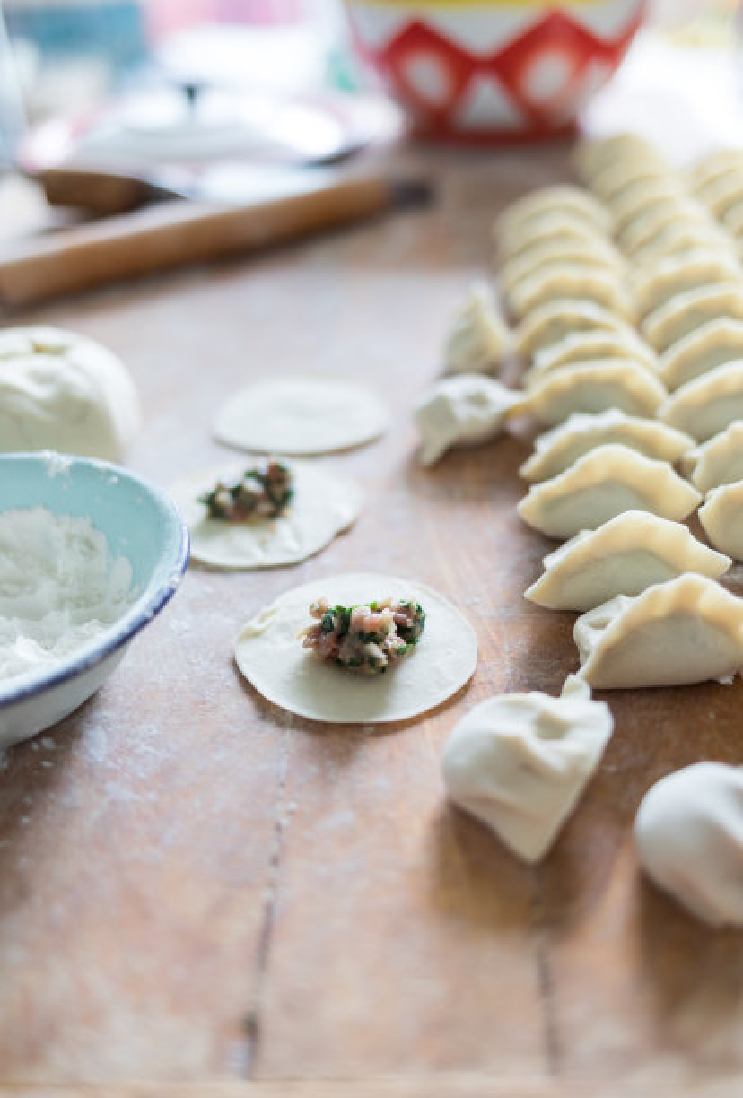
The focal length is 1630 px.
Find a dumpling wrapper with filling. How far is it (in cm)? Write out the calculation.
Location: (341, 686)
Edge pixels: (236, 655), (476, 655)
Apparent size = 476 − 236 = 240 px
Real size ≈ 8.8 cm
Distance from the camera = focal length × real size ÷ apparent size = 1630 × 8.8 ÷ 240 = 59.8 cm
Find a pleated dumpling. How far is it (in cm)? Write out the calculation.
Location: (621, 562)
Edge pixels: (528, 589), (722, 553)
Apparent size = √((722 − 528)² + (589 − 553)²) = 197 px
Real size ≈ 7.3 cm
Distance from the camera = focal length × real size ÷ apparent size = 1630 × 7.3 ÷ 197 = 60.4 cm
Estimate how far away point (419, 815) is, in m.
0.538
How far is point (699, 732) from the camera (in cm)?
56.0
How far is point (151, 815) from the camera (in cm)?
54.1
